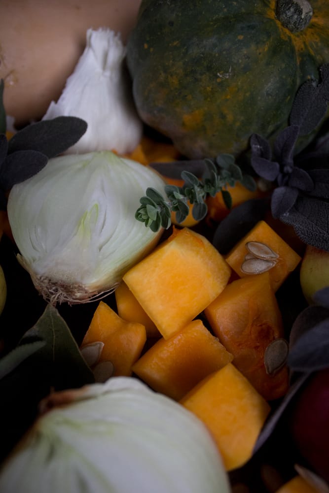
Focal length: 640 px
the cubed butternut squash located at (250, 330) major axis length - 2.3 inches
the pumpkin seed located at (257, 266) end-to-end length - 0.6 inches
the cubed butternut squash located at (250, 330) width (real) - 1.2 inches
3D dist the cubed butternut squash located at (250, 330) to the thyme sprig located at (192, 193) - 2.8 inches
